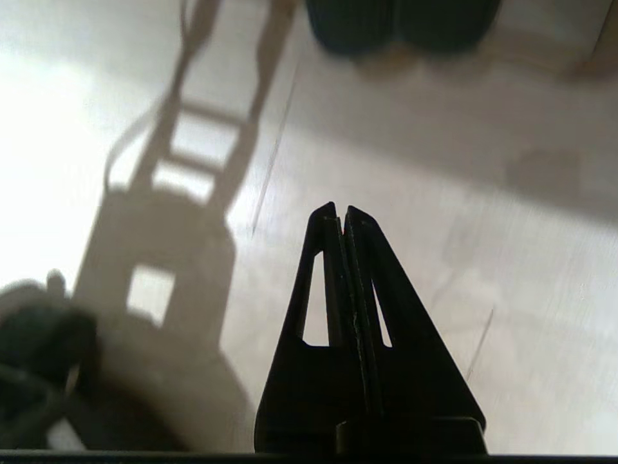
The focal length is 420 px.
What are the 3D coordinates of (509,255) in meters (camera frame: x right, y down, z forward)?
(0.220, 0.026, 0.453)

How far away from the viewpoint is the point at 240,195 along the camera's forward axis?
1.579 ft

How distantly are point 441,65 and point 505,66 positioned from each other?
6.5cm

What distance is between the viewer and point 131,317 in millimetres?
515

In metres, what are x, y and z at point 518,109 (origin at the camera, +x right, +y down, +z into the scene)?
(0.220, -0.129, 0.433)

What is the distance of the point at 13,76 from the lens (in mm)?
496

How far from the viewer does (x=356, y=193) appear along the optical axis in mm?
465

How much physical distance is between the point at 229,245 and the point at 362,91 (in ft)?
0.754

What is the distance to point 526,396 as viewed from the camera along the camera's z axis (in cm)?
46.8

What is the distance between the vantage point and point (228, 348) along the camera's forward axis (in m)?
0.504

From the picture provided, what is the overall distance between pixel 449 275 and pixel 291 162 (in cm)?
21.8

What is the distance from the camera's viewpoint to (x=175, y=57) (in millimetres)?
471

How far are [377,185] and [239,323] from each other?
23.0 centimetres

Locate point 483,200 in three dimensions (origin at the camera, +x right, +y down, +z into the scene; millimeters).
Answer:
(189, -35, 449)

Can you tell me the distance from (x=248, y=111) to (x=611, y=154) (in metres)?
0.390

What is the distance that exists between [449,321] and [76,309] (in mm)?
457

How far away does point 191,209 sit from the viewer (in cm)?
49.0

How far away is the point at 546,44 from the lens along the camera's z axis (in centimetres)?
36.4
